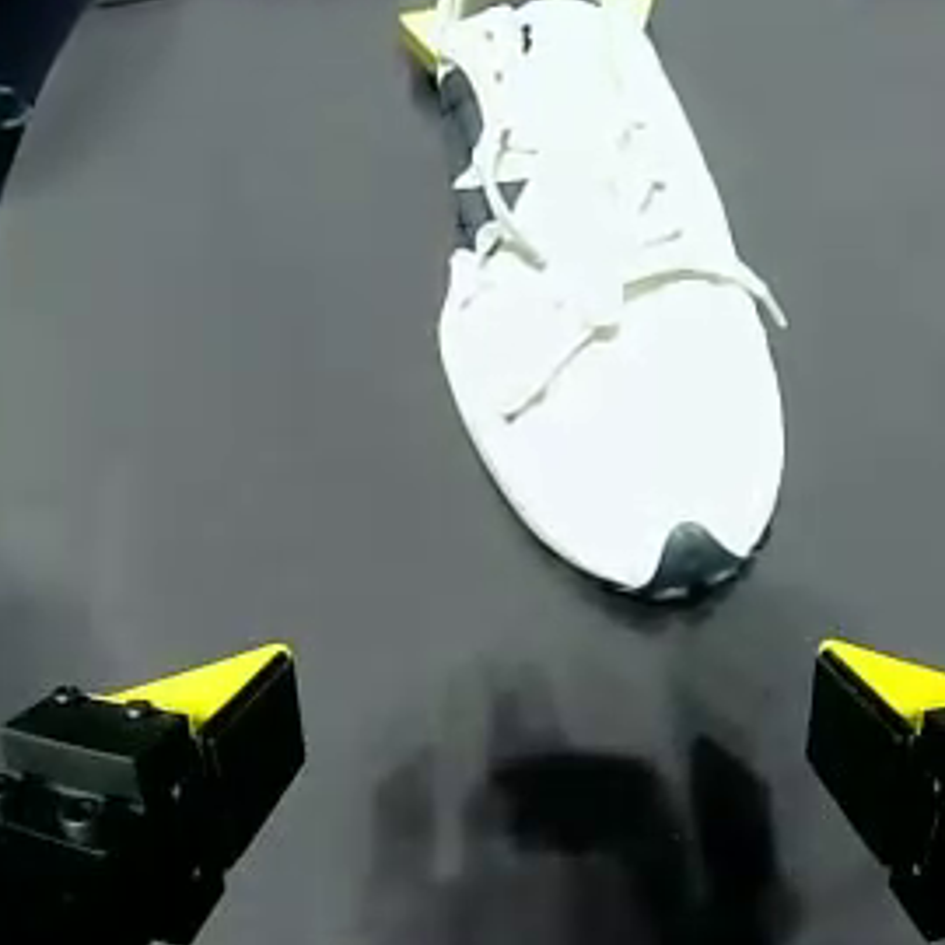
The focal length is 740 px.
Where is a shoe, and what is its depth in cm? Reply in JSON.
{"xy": [603, 355], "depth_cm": 21.2}
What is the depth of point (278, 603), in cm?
25.0
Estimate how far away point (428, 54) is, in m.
0.322
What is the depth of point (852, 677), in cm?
10.3
